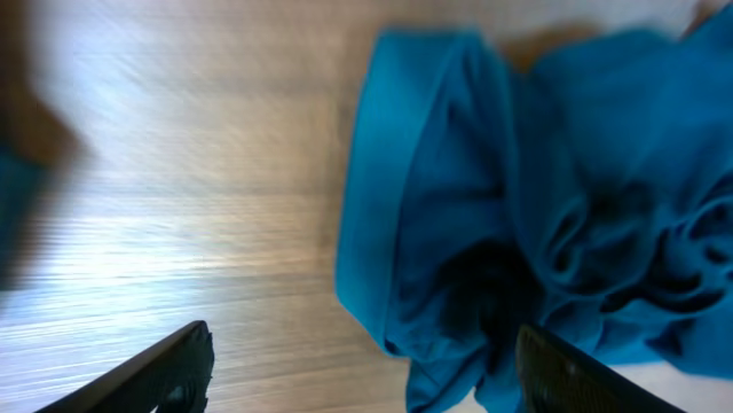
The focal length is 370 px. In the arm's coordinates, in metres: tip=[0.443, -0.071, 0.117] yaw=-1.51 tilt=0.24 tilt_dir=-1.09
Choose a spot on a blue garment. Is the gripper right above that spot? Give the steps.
Blue garment: at (538, 201)
Going straight down, the gripper lands at: (317, 190)
Error right in the image ≈ 0.124 m
Error up in the image ≈ -0.006 m
Image right, in the arm's axes = (cos(yaw), sin(yaw)) = (cos(-1.51), sin(-1.51)) = (0.061, -0.998)
Image up, in the arm's axes = (-sin(yaw), cos(yaw)) = (0.998, 0.061)
Move = error right · image right + error up · image up = 0.124 · (0.061, -0.998) + (-0.006) · (0.998, 0.061) = (0.002, -0.124) m
New position = tip + move = (0.443, -0.071) + (0.002, -0.124) = (0.445, -0.195) m
Distance to move = √(0.002² + (-0.124)²) = 0.124 m
Lined up (within 0.02 m)? 0.124 ≥ 0.02, so no
